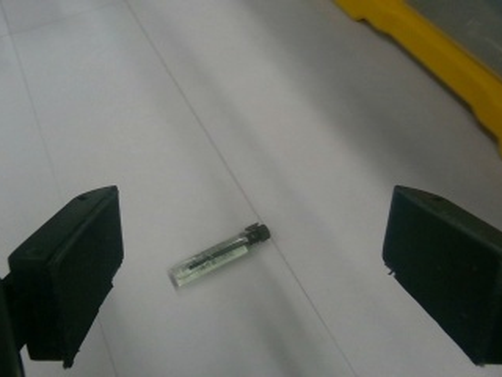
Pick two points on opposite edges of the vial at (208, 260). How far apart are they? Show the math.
True size ≈ 5.3 cm
Opposite edges: (172, 279), (268, 229)
Apparent size = √((268 - 172)² + (279 - 229)²) = 108 px
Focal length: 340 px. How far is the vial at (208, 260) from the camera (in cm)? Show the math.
Distance from the camera = focal length · true size / apparent size = 340 · 5.3 / 108 = 16.7 cm
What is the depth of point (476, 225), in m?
0.074
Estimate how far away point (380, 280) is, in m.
0.168
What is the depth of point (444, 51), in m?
0.211
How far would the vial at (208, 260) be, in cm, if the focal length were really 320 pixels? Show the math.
Distance from the camera = focal length · true size / apparent size = 320 · 5.3 / 108 = 15.7 cm
